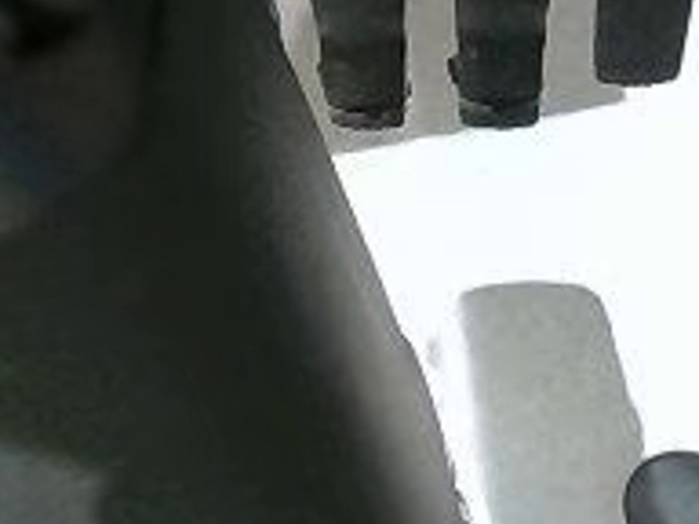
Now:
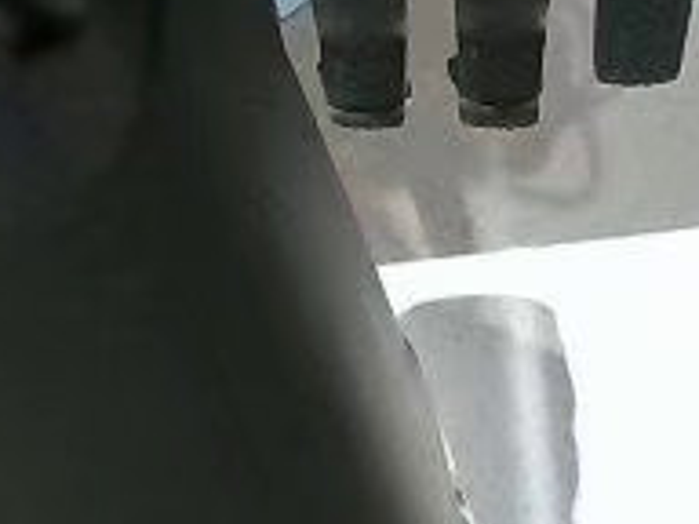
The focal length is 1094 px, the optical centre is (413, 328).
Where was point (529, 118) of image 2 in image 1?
on the gripper
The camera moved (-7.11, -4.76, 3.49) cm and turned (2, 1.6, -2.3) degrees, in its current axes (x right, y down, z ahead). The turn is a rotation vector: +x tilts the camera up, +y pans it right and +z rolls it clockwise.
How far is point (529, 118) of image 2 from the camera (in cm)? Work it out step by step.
Match in image 1: it moves with the camera, so can't triangulate
Estimated depth ≈ 19.3 cm
